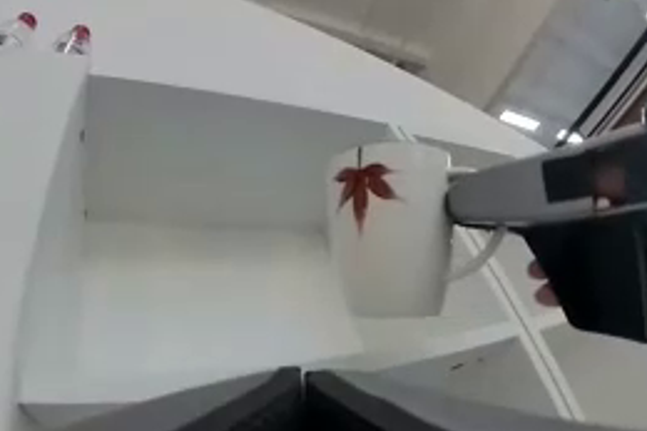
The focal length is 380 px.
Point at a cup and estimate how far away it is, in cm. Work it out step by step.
Position in the image: (386, 190)
Opposite edges: (411, 143), (421, 315)
Size in the image = √((421 − 411)² + (315 − 143)²) = 172 px
Physical size ≈ 9.4 cm
Depth = focal length × physical size ÷ size in the image = 380 × 9.4 ÷ 172 = 20.8 cm
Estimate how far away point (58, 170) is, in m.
0.270
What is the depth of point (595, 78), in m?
5.263
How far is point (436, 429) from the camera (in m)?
0.070
